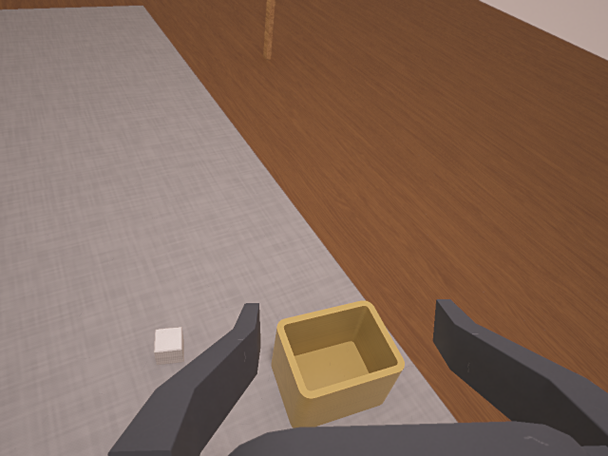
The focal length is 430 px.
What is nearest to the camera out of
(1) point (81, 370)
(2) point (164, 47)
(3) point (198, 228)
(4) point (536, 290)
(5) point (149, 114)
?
(1) point (81, 370)

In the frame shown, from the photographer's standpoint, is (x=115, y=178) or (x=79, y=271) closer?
(x=79, y=271)

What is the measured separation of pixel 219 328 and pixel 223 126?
1.408 ft

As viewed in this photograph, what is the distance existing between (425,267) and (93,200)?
141.6 cm

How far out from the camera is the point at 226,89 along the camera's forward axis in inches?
103.55

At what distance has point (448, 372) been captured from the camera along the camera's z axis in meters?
1.420

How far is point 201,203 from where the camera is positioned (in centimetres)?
62.8

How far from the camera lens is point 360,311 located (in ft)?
1.468

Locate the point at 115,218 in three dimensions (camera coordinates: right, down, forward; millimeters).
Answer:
(-259, -14, 584)

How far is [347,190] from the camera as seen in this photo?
2.060 m

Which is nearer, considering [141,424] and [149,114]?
[141,424]

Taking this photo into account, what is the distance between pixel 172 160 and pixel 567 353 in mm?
1545

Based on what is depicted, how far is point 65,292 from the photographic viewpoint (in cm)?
49.0

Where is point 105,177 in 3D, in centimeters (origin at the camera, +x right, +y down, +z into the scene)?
(-29.9, -7.7, 64.3)

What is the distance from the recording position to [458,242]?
189.3 cm

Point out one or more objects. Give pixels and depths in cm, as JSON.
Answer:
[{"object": "cube", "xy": [168, 346], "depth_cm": 43.0}, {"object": "bin", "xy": [333, 360], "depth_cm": 46.9}]

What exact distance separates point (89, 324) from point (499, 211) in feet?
6.665

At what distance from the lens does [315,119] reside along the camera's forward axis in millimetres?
2513
